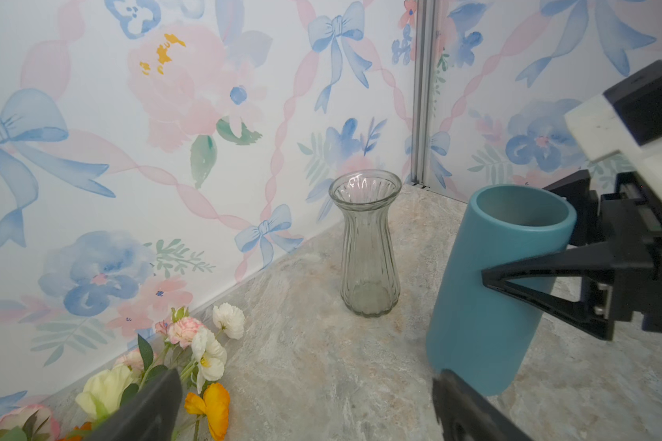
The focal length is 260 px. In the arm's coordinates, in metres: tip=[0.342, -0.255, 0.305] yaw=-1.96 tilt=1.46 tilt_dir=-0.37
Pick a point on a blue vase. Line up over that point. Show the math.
Blue vase: at (490, 338)
Where the gripper would land: below the picture
Error right in the picture ≈ 0.153 m
Error up in the picture ≈ 0.108 m
Picture right, in the arm's axes = (cos(yaw), sin(yaw)) = (cos(-1.96), sin(-1.96)) = (-0.379, -0.925)
Picture up, in the arm's axes = (-sin(yaw), cos(yaw)) = (0.925, -0.379)
Move = error right · picture right + error up · picture up = 0.153 · (-0.379, -0.925) + 0.108 · (0.925, -0.379) = (0.042, -0.182) m
Goal = tip + move = (0.342, -0.255) + (0.042, -0.182) = (0.384, -0.437) m
Distance to move = √(0.042² + (-0.182)²) = 0.187 m
Lined up before the move (within 0.02 m)? 0.187 ≥ 0.02, so no
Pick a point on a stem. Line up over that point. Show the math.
Stem: at (198, 419)
Where the gripper would land: below the picture
Error right in the picture ≈ -0.205 m
Error up in the picture ≈ 0.128 m
Picture right, in the arm's axes = (cos(yaw), sin(yaw)) = (cos(-1.96), sin(-1.96)) = (-0.379, -0.925)
Picture up, in the arm's axes = (-sin(yaw), cos(yaw)) = (0.925, -0.379)
Move = error right · picture right + error up · picture up = -0.205 · (-0.379, -0.925) + 0.128 · (0.925, -0.379) = (0.196, 0.141) m
Goal = tip + move = (0.342, -0.255) + (0.196, 0.141) = (0.538, -0.114) m
Distance to move = √(0.196² + 0.141²) = 0.241 m
Lined up before the move (within 0.02 m)? 0.241 ≥ 0.02, so no
